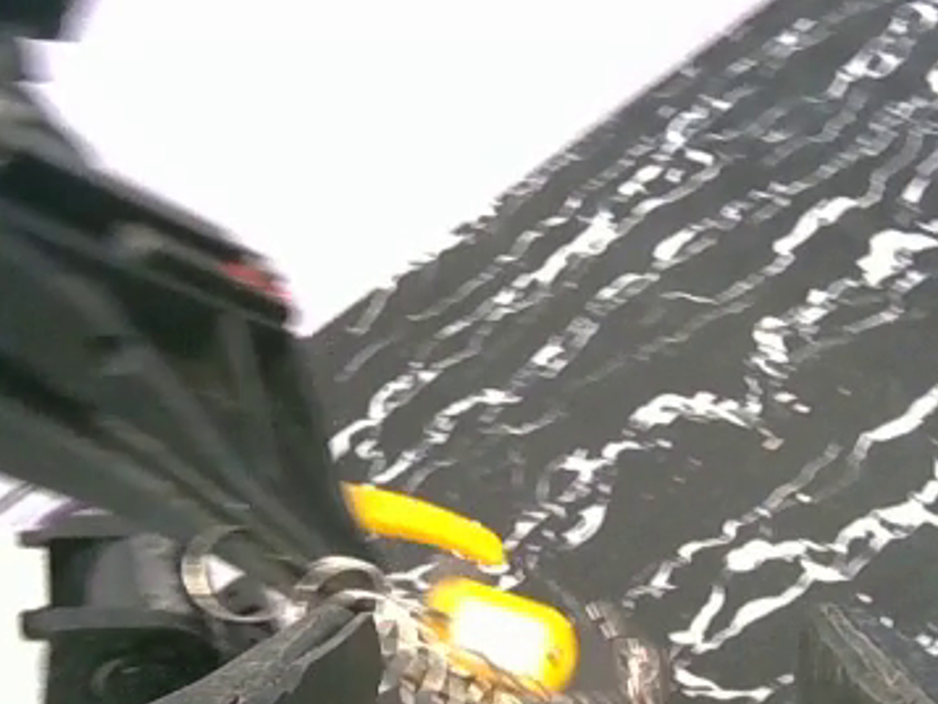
### How far does the hand need to go straight ahead to be even with the yellow key seen at (503, 631)?
(A) 2cm (B) 5cm
B

### Right or left: which way to slide the gripper toward the yellow key seen at (503, 631)?
(A) right (B) left
B

